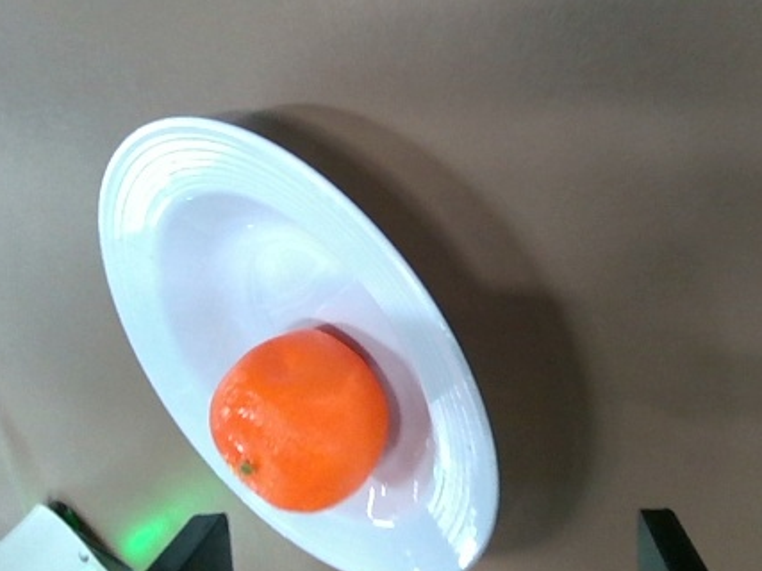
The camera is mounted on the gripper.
How much jaw opening does the orange at (297, 414) require? No need to be exact. Spell it out.
three inches

Say the depth of the plate at (234, 248). No need to be exact. Spell it out.
twelve inches

Estimate the distance that separates the plate at (234, 248) and the orange at (297, 414). No need to be exact. Spell it out.
three inches

